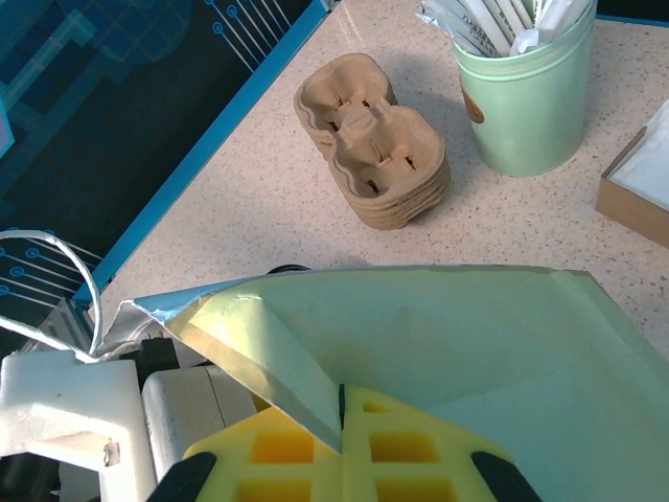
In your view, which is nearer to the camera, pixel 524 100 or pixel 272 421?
pixel 272 421

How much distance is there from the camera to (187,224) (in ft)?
2.077

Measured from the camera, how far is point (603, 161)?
15.53 inches

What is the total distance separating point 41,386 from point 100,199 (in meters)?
0.664

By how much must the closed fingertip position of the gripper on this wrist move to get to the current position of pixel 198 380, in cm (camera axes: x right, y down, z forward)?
(-3.7, -0.3, 1.2)

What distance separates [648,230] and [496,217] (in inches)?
5.03

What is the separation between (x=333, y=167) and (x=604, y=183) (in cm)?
24.1

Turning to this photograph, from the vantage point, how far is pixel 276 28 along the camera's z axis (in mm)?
733

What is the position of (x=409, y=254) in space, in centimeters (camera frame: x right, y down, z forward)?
(8.0, -0.1, 44.6)

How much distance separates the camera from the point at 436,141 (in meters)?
0.381

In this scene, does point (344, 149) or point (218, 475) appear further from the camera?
point (344, 149)

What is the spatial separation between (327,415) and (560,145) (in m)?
0.404

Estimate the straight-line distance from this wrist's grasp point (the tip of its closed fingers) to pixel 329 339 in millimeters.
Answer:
15

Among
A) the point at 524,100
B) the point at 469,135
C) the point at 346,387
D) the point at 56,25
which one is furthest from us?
the point at 56,25

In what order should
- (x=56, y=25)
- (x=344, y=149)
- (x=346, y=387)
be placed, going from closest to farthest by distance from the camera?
1. (x=346, y=387)
2. (x=344, y=149)
3. (x=56, y=25)

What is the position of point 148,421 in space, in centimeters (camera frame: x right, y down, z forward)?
(-4.4, 4.0, 9.6)

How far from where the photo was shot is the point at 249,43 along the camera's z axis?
0.712m

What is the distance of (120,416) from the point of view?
9.8cm

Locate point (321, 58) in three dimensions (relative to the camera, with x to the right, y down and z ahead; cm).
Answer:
(-2.4, -31.9, 65.8)

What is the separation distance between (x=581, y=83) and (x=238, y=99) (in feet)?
1.826

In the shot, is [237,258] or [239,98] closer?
[237,258]

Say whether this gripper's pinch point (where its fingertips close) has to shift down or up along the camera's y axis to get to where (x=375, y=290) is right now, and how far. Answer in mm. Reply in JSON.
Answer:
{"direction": "up", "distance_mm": 25}

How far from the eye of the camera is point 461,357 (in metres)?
0.126

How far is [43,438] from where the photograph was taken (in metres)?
0.099

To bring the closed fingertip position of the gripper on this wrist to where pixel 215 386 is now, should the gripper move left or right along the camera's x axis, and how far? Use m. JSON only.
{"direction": "left", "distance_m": 0.032}

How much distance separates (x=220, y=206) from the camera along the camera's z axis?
0.617m

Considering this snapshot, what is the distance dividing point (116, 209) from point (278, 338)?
2.359 feet
